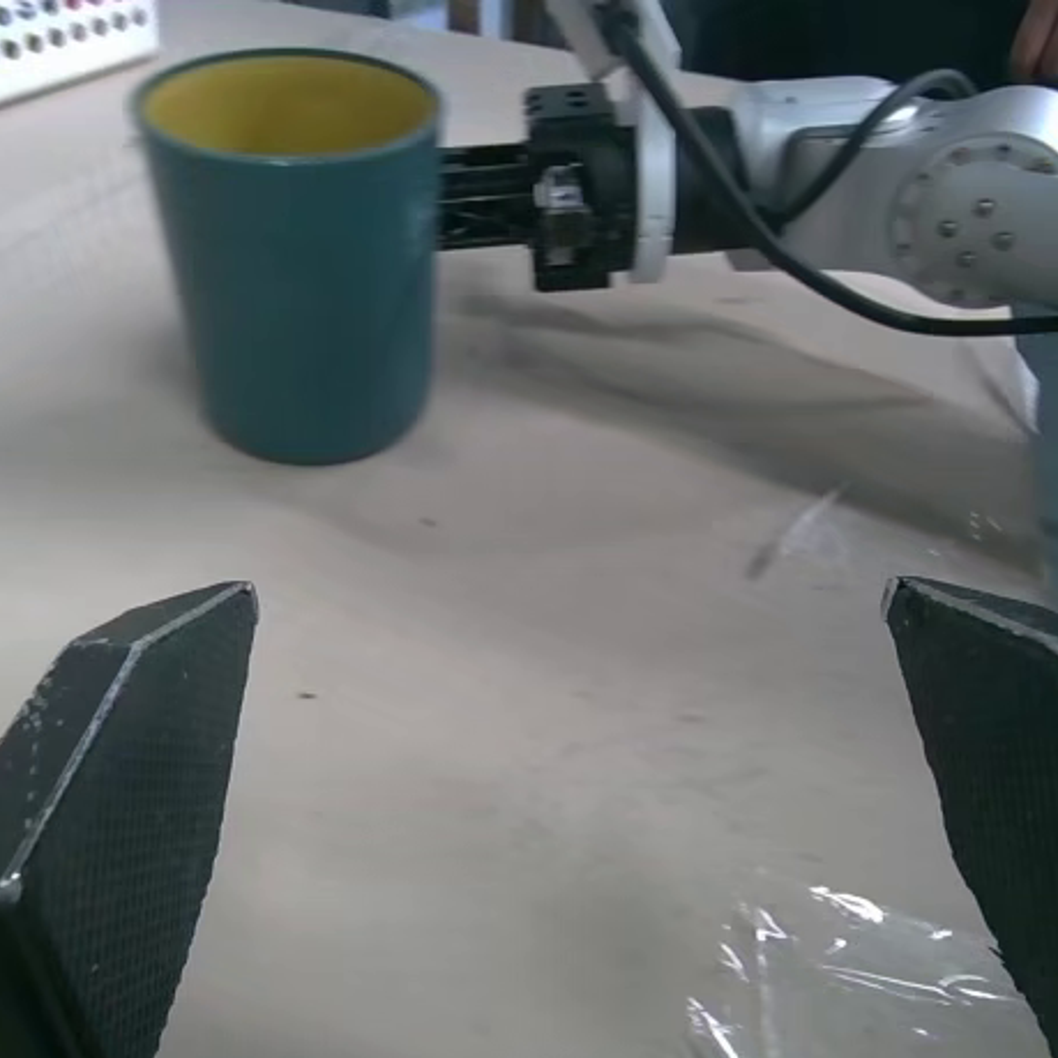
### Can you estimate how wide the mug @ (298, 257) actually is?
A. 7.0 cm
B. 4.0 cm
A. 7.0 cm

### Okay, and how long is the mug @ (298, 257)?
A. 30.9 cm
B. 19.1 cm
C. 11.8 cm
C. 11.8 cm

